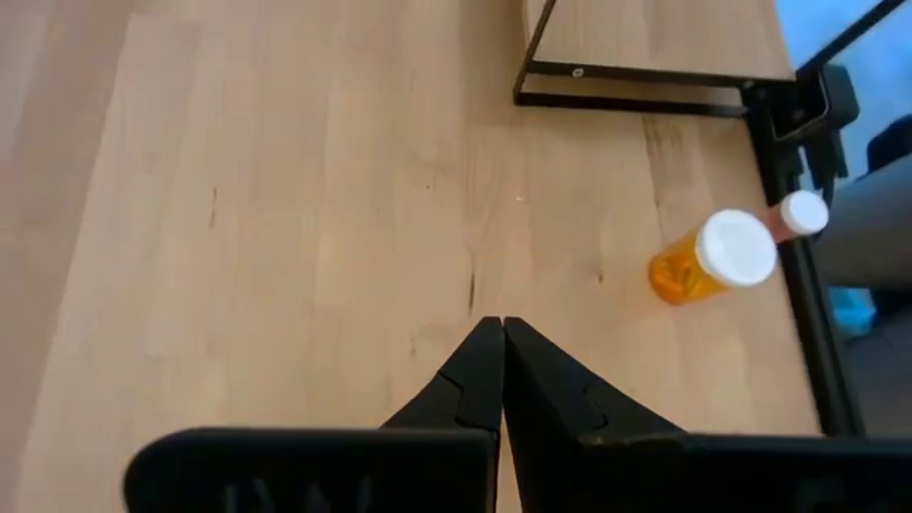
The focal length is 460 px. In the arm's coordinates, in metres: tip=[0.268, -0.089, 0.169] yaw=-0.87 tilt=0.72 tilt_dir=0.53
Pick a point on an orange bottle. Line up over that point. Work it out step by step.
Orange bottle: pixel (720, 258)
Spot straight below the gripper: (435, 397)
Offset right in the image ≈ 0.150 m
Offset up in the image ≈ 0.070 m
Image right, in the arm's axes = (cos(yaw), sin(yaw)) = (cos(-0.87), sin(-0.87)) = (0.645, -0.764)
Image up, in the arm's axes = (-sin(yaw), cos(yaw)) = (0.764, 0.645)
Move = offset right × image right + offset up × image up = 0.150 × (0.645, -0.764) + 0.070 × (0.764, 0.645) = (0.150, -0.069) m
New position = tip + move = (0.268, -0.089) + (0.150, -0.069) = (0.418, -0.158) m
Length of the move = √(0.150² + (-0.069)²) = 0.165 m
Lined up to begin with (within 0.02 m)? 0.165 ≥ 0.02, so no
